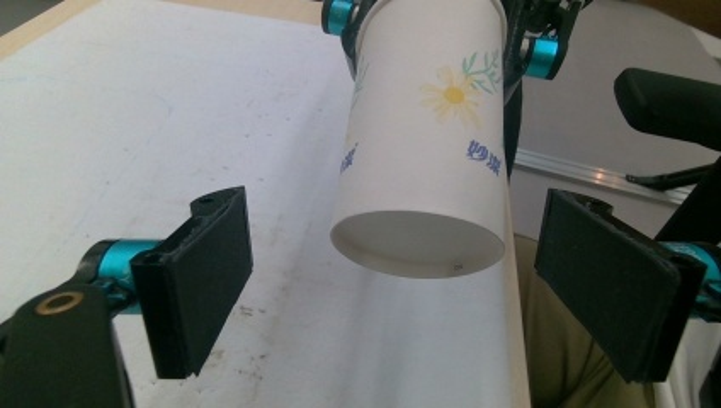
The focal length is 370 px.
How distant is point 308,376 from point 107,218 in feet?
0.609

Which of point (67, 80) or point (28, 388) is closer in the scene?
point (28, 388)

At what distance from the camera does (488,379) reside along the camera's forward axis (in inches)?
8.33

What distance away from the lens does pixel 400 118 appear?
0.349 ft

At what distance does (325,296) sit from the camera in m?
0.238

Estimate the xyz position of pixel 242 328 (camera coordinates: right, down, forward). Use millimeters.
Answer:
(-70, 76, 221)

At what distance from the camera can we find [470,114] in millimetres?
108

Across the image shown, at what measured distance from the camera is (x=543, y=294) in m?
0.353

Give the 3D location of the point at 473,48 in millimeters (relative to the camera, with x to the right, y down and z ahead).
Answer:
(36, -48, 115)

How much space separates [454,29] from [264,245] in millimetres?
193

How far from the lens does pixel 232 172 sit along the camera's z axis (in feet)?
0.993

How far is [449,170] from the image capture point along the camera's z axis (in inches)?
3.91

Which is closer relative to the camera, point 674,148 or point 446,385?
point 446,385

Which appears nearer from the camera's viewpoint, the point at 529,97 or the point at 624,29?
the point at 529,97

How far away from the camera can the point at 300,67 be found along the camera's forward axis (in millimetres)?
415

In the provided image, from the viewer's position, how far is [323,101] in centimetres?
37.6

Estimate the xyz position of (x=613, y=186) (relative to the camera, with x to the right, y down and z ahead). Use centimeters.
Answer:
(77.7, -4.9, 111.9)

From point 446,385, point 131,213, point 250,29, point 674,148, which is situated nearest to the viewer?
point 446,385

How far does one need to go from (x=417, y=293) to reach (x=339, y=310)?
53 millimetres

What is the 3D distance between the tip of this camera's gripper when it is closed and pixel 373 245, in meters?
0.010

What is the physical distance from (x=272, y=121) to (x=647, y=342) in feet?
1.080

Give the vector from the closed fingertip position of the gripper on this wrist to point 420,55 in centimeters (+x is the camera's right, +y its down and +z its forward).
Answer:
(0.8, -5.2, 0.1)

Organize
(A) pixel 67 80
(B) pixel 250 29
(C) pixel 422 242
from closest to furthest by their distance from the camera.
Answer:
(C) pixel 422 242 → (A) pixel 67 80 → (B) pixel 250 29

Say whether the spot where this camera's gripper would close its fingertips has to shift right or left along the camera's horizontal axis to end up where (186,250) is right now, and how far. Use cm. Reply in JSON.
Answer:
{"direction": "left", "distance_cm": 4.5}

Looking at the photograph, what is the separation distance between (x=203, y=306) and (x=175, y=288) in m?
0.012

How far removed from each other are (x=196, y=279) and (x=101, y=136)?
317 millimetres

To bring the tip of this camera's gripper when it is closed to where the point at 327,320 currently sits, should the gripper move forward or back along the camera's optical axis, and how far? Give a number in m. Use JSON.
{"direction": "forward", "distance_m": 0.115}
